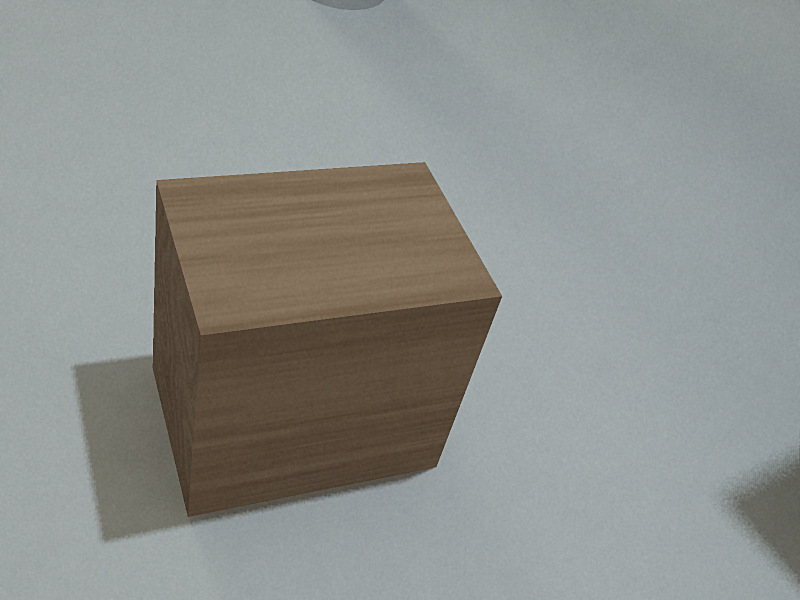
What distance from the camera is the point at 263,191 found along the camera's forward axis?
8.37 inches

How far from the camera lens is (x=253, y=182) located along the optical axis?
21.4 cm

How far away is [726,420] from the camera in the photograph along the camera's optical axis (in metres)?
0.281

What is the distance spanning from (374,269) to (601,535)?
0.321ft

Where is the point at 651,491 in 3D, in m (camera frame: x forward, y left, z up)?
(0.257, -0.068, -0.052)

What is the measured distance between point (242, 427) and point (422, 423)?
4.7 cm

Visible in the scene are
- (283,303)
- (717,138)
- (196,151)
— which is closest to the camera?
(283,303)

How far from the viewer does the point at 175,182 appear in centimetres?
20.9

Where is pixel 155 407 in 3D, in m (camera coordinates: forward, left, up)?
(0.244, 0.063, -0.028)

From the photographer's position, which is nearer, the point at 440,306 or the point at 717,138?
the point at 440,306

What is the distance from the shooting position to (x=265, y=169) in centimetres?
32.2

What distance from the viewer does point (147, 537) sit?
21.8 cm

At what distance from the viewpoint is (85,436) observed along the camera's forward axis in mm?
234

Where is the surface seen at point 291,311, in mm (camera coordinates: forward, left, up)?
(188, 22, -2)

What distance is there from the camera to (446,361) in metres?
0.214

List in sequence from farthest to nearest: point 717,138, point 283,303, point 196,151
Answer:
1. point 717,138
2. point 196,151
3. point 283,303

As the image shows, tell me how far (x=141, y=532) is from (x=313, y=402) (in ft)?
0.173

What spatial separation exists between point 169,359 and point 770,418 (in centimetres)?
17.9

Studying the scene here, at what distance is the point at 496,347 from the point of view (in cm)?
28.4

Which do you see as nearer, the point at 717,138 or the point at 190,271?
the point at 190,271

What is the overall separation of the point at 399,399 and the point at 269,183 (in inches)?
2.28

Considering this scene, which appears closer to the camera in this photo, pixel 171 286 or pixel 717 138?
pixel 171 286

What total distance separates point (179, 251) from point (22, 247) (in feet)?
0.338
